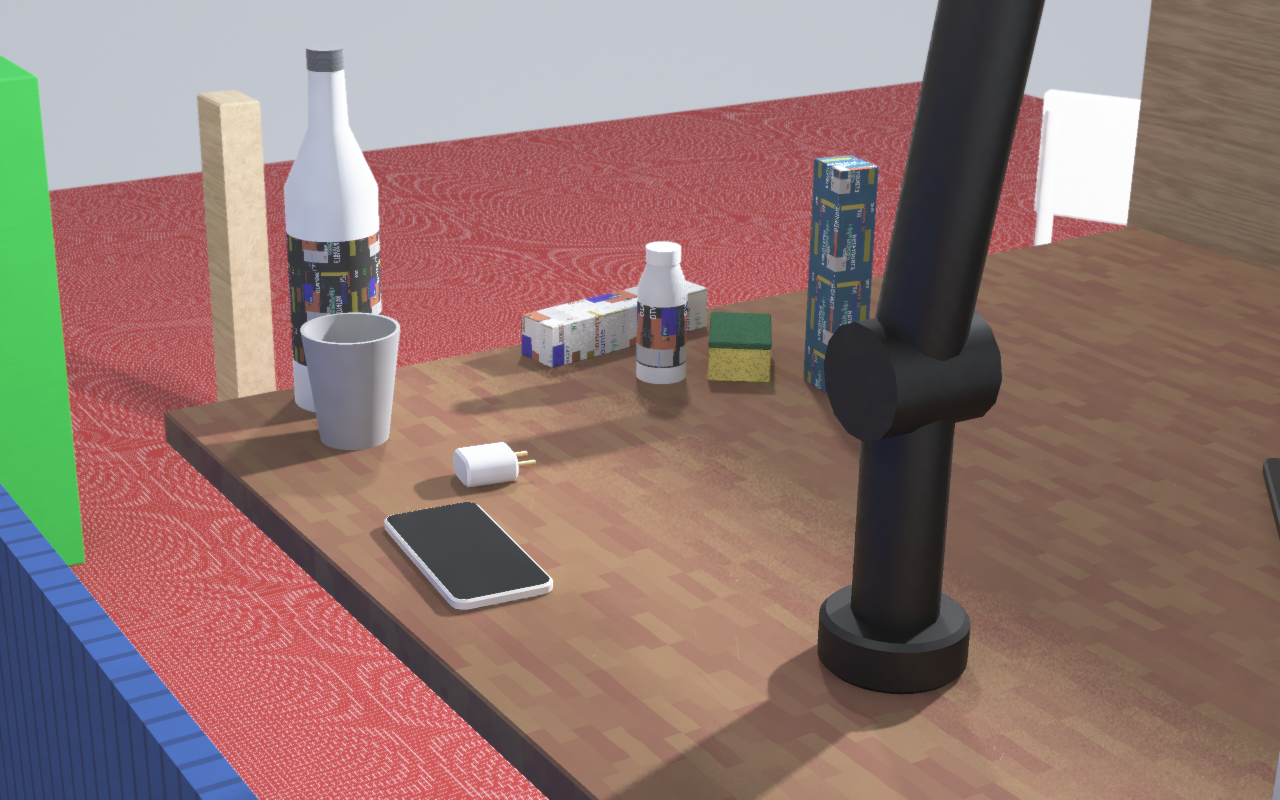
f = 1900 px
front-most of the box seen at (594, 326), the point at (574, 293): The box seen at (594, 326)
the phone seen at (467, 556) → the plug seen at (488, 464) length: 0.14 m
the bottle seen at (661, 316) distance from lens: 1.65 m
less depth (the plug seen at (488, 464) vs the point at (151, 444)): The plug seen at (488, 464)
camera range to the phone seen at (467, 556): 1.33 m
